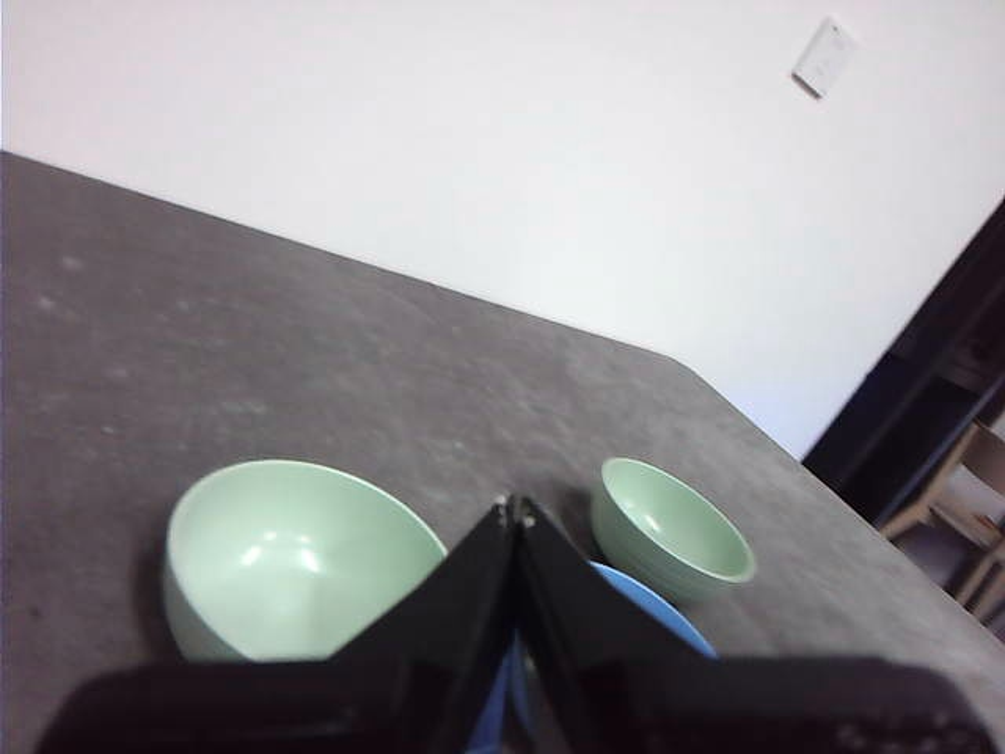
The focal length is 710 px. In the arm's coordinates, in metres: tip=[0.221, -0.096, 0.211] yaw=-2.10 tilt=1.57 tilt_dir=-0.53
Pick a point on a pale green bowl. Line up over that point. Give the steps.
Pale green bowl: at (639, 538)
Going straight down, the gripper lands: below the image
Gap right in the image ≈ 0.178 m
Gap up in the image ≈ 0.323 m
Image right, in the arm's axes = (cos(yaw), sin(yaw)) = (cos(-2.10), sin(-2.10)) = (-0.505, -0.863)
Image up, in the arm's axes = (-sin(yaw), cos(yaw)) = (0.863, -0.505)
Move = gap right · image right + gap up · image up = 0.178 · (-0.505, -0.863) + 0.323 · (0.863, -0.505) = (0.189, -0.317) m
Goal = tip + move = (0.221, -0.096) + (0.189, -0.317) = (0.410, -0.413) m
Length of the move = √(0.189² + (-0.317)²) = 0.369 m
Lined up before the move (within 0.02 m)? 0.369 ≥ 0.02, so no
